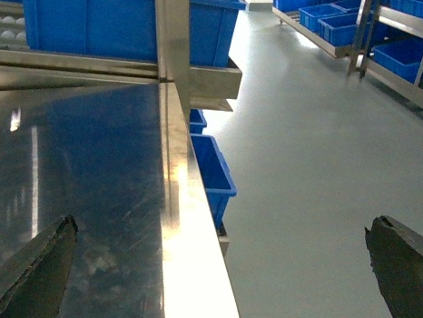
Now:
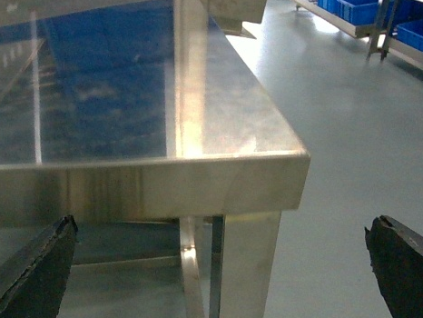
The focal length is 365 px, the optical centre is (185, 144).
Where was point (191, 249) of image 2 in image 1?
hidden
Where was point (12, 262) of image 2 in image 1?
on the gripper
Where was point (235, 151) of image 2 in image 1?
out of view
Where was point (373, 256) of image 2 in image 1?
on the gripper
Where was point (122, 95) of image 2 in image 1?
[120, 262]
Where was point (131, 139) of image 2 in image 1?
out of view
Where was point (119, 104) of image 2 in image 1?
[118, 275]
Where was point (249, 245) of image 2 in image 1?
out of view
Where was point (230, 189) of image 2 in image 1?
out of view
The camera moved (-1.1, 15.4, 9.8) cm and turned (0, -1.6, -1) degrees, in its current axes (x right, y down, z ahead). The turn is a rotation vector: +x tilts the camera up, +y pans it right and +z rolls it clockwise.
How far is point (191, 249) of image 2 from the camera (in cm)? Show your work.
Same point in image 1: hidden, so can't triangulate
Depth by eye ≈ 93.2 cm
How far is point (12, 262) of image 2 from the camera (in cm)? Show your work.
Same point in image 1: it moves with the camera, so can't triangulate
Depth by eye ≈ 7.9 cm
